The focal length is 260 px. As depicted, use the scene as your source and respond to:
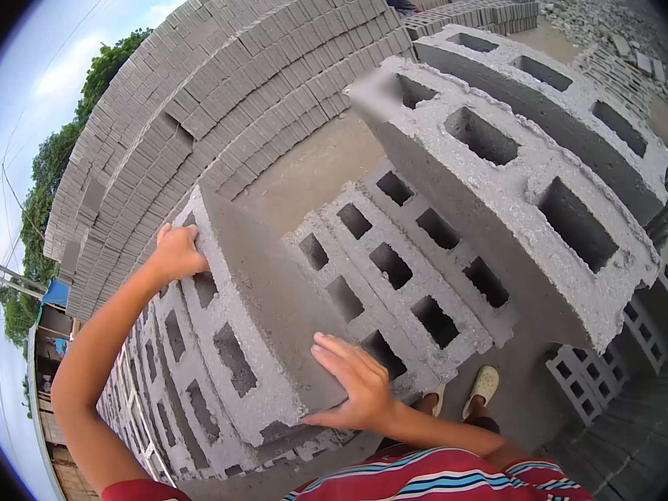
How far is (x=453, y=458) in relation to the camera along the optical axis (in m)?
0.162

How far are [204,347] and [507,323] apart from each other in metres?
0.395

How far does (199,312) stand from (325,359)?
0.533ft

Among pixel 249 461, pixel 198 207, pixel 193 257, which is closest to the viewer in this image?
pixel 249 461

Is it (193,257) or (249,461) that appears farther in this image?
(193,257)

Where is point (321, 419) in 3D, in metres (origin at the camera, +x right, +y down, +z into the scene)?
(-0.015, 0.171, 0.220)

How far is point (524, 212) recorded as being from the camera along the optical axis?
15.2 centimetres

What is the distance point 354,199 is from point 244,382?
37.1 cm

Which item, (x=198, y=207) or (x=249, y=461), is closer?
(x=249, y=461)

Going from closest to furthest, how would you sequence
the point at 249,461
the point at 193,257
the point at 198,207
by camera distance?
1. the point at 249,461
2. the point at 193,257
3. the point at 198,207

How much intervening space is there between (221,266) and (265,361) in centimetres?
12.5

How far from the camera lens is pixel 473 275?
1.108 ft

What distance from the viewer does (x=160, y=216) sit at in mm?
2154

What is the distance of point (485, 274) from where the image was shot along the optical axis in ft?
1.077

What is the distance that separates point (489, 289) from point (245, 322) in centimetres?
32.2

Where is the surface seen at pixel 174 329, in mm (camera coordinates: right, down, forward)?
(-242, 117, 321)

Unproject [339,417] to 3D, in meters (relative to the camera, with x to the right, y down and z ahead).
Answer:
(0.004, 0.174, 0.226)

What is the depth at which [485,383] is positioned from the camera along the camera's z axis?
0.895 meters

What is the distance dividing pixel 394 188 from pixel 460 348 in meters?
0.302

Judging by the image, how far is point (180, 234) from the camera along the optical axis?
0.965 feet

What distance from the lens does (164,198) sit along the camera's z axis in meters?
1.984

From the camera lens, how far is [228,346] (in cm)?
26.4
